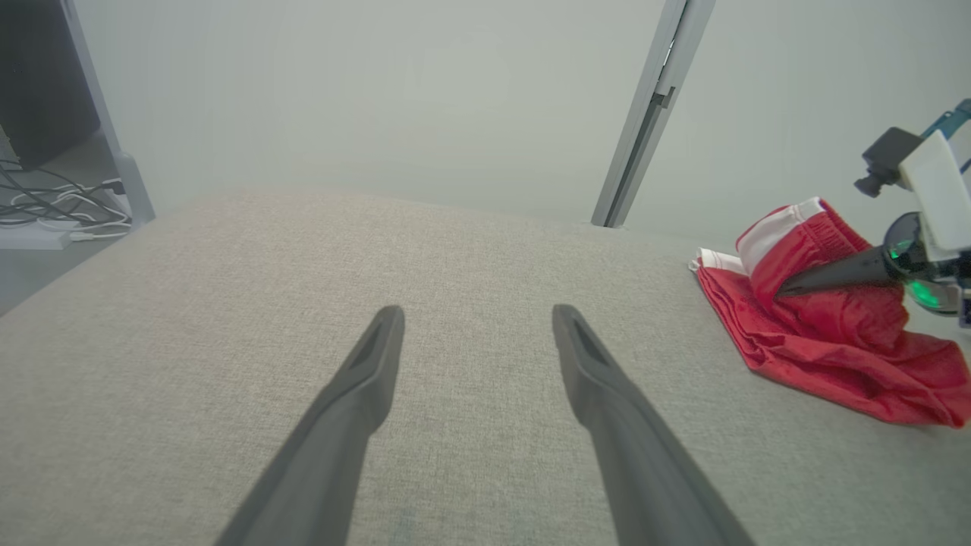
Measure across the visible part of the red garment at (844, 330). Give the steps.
Physical span ≈ 9.9 cm
Edge pixels: (783, 384), (896, 286)
Apparent span = sqrt((896 - 783)^2 + (384 - 286)^2) = 150 px
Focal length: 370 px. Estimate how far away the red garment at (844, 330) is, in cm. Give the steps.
Distance from the camera = focal length * physical span / apparent span = 370 * 9.9 / 150 = 24.4 cm
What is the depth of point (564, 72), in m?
0.619
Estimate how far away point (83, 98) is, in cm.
70.7
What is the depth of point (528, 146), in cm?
69.0
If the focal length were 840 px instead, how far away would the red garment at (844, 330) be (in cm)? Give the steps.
Distance from the camera = focal length * physical span / apparent span = 840 * 9.9 / 150 = 55.4 cm
